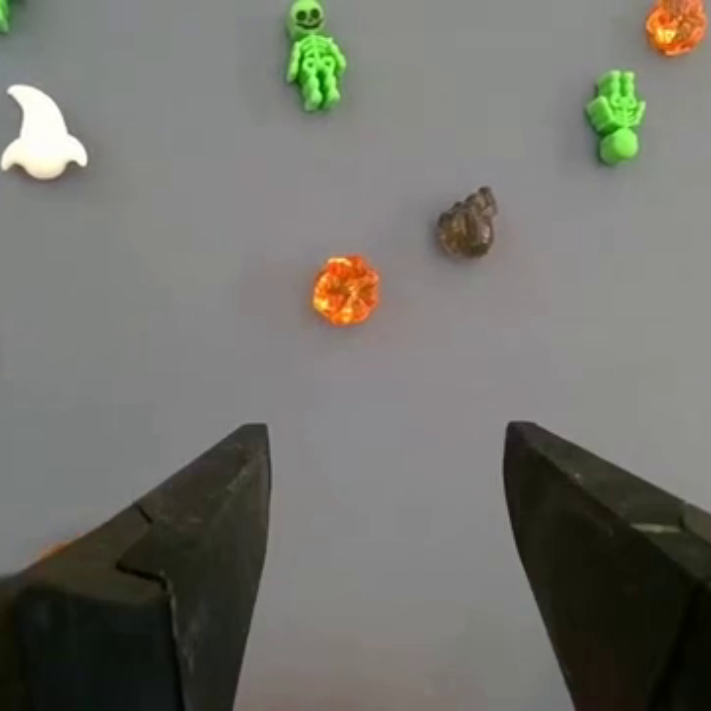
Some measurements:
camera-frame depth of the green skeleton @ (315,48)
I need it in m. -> The green skeleton @ (315,48) appears at a camera distance of 0.21 m.
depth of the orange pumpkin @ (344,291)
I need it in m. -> The orange pumpkin @ (344,291) appears at a camera distance of 0.22 m.
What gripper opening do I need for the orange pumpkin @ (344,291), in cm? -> Side to side, the width of the orange pumpkin @ (344,291) is about 2 cm.
